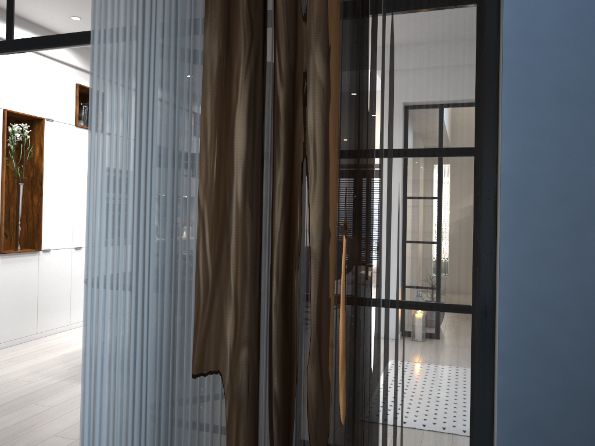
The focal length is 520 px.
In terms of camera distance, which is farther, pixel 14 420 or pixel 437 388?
pixel 14 420

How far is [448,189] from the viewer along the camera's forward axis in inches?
66.9

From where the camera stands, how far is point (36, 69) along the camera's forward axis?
5.50 metres

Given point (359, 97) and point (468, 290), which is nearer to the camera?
point (359, 97)

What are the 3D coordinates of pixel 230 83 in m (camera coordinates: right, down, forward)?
(-0.20, -0.37, 1.53)

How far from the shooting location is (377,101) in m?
1.78

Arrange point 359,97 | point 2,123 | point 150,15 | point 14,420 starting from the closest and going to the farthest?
point 359,97
point 150,15
point 14,420
point 2,123

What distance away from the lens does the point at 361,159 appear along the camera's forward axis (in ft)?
4.98

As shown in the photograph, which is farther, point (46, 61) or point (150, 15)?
point (46, 61)

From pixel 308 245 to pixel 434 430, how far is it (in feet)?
2.51

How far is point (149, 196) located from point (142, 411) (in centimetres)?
73

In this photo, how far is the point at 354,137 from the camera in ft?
5.07

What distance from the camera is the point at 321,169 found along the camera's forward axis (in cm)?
152

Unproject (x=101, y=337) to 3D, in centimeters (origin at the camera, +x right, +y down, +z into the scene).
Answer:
(-68, 45, 180)

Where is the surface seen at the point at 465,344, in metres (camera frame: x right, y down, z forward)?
(0.55, 0.44, 1.68)

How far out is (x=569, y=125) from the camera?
170 cm

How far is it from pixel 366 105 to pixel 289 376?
2.74 feet

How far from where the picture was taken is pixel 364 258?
5.04 feet

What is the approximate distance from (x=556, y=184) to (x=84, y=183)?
5.66 m

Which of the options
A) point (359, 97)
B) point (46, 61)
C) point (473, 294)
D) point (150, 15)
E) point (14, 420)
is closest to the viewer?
point (359, 97)

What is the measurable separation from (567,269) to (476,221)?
0.35m

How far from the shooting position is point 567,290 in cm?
169

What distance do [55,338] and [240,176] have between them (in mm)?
4968
